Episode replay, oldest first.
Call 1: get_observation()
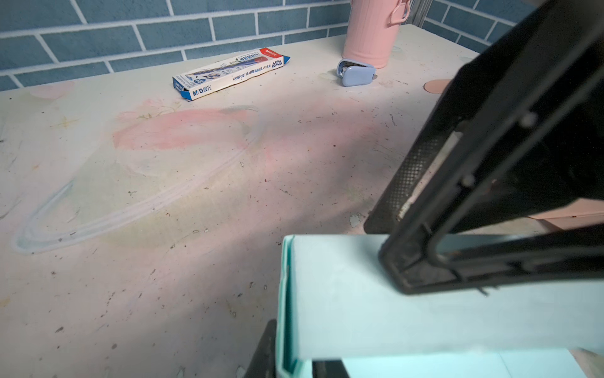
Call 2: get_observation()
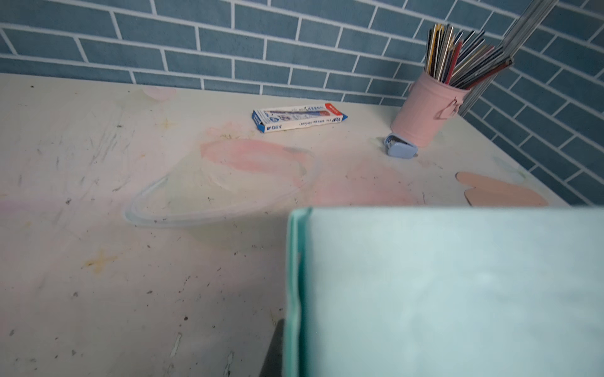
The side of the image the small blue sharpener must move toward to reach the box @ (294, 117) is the left.
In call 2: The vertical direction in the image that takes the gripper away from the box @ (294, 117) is down.
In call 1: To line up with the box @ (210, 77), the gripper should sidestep left.
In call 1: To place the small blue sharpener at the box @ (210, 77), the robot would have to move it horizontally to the left in the image.
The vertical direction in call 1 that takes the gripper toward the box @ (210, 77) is up.
